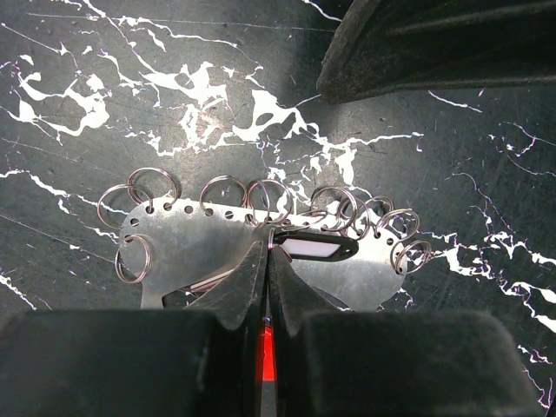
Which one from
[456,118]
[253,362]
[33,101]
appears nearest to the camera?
[253,362]

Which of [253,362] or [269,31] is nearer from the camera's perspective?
[253,362]

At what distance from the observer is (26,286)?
0.528ft

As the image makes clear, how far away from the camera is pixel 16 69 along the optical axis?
0.154 meters

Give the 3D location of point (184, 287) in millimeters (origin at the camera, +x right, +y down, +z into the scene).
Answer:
(-44, 39, 173)

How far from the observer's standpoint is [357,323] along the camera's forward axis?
33mm

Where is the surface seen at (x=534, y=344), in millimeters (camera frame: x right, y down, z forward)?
(163, 83, 209)

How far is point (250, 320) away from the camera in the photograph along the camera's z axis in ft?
0.229

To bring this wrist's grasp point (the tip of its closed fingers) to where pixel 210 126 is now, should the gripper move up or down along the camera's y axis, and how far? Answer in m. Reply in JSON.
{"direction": "up", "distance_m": 0.061}

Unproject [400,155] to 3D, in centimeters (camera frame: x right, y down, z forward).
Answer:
(7.0, -3.0, 18.6)

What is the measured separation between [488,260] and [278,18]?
0.180m

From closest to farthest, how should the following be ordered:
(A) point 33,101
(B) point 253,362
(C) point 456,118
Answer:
(B) point 253,362, (A) point 33,101, (C) point 456,118

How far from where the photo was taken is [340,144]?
0.591 feet

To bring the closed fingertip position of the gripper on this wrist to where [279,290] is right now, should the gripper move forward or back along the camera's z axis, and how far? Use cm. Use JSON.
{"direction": "back", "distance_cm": 5.7}

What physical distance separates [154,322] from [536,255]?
9.57 inches

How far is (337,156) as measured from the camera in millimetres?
180

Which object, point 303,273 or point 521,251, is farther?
point 521,251

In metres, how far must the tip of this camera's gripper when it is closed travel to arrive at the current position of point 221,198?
0.042

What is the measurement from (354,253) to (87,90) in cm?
15.4

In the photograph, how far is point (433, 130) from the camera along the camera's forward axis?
188mm

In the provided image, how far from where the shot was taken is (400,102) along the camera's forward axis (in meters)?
0.184

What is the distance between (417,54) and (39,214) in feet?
0.563

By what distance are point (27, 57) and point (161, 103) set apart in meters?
0.062

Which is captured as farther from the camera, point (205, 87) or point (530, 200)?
point (530, 200)

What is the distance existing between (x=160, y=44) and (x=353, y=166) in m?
0.114

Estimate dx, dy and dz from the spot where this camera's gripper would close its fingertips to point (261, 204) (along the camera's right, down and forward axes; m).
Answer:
(-0.004, -0.022, 0.026)

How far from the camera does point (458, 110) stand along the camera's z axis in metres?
0.189
